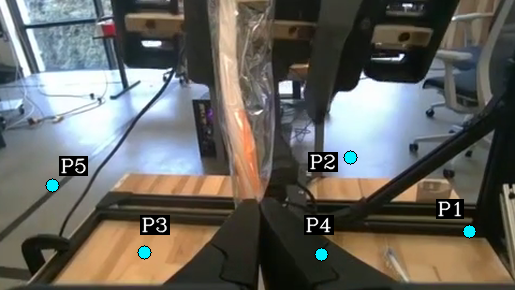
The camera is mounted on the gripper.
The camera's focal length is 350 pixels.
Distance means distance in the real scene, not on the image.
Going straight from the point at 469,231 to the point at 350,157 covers 1.97 meters.
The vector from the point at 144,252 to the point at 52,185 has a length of 2.31 meters.
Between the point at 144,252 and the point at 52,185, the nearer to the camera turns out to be the point at 144,252.
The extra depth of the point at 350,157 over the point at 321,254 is 2.49 meters.
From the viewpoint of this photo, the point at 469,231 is 0.61 meters away.
